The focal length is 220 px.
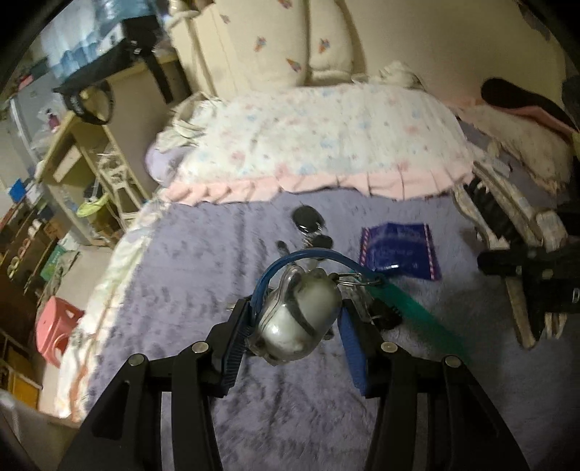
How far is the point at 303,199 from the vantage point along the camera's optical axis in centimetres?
33.4

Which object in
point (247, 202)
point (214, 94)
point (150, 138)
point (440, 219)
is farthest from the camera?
point (214, 94)

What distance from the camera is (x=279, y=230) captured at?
30.1 cm

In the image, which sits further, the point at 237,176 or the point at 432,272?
the point at 237,176

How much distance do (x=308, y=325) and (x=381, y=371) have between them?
3.8cm

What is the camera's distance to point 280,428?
0.475 ft

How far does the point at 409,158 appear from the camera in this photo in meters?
0.283

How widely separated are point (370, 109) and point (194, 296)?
0.428 meters

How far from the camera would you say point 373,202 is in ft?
0.982

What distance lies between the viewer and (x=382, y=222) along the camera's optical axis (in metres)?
0.271

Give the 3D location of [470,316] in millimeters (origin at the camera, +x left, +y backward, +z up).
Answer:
(-175, -164, -68)

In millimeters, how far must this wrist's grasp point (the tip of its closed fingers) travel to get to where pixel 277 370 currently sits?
94

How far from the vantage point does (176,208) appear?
0.396 metres

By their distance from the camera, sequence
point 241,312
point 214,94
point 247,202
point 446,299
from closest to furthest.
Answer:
point 241,312 < point 446,299 < point 247,202 < point 214,94

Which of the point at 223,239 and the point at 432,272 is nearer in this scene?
the point at 432,272

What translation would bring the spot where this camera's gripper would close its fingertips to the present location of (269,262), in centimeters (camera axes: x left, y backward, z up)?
(3.0, -13.6, 1.8)

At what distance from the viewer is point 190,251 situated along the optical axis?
310 mm

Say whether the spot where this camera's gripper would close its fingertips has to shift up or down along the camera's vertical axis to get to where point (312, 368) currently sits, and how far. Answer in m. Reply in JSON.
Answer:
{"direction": "down", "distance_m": 0.073}

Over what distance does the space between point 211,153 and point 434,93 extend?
652mm

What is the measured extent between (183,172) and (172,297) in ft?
0.917

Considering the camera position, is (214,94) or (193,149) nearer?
(193,149)

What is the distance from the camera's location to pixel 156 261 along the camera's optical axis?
0.308 meters

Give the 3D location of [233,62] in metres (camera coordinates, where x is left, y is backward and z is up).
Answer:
(0.190, -0.496, 0.576)

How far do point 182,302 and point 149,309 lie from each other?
2.29 inches

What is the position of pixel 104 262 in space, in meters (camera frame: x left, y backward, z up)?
(1.112, -0.945, -0.085)

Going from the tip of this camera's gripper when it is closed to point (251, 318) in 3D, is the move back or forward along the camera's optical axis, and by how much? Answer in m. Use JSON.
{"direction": "back", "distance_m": 0.025}

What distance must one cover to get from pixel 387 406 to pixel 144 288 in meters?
0.338
